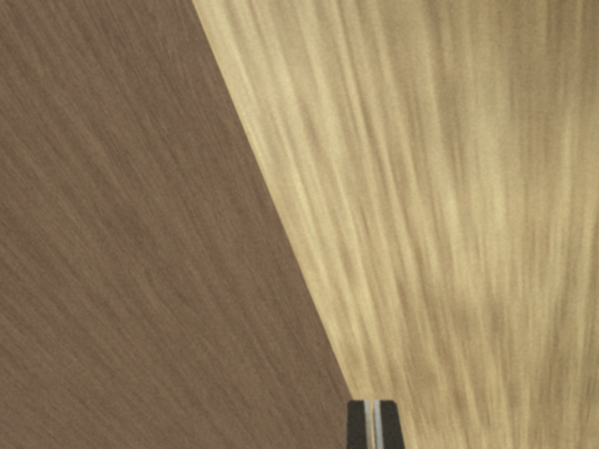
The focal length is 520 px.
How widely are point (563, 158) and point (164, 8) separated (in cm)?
97.0

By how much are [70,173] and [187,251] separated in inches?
13.42

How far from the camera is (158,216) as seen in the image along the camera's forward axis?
132.1cm

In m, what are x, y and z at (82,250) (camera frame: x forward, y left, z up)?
(1.432, 0.585, -0.070)

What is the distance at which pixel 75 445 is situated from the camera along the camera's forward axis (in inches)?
88.32

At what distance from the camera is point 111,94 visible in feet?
3.624

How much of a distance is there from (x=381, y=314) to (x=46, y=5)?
1046 mm

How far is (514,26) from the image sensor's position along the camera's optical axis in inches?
4.77

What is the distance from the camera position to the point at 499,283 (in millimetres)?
178

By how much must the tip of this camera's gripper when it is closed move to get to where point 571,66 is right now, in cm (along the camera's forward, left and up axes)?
(0.3, -5.0, 8.2)

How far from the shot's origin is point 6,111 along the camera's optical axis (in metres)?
1.162

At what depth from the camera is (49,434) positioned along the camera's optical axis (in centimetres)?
219.5

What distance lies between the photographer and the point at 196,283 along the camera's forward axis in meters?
1.476

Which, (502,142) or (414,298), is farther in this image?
(414,298)

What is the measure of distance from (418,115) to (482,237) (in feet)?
0.163

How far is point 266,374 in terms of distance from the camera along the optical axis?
5.726 feet

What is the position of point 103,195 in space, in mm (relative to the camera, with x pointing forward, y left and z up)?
(1295, 479, 70)

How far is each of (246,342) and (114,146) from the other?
2.460 feet

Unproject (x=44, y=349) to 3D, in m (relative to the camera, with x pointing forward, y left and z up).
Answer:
(1.774, 0.851, -0.419)

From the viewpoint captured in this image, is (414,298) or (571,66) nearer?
(571,66)

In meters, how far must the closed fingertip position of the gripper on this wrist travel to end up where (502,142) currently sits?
0.079
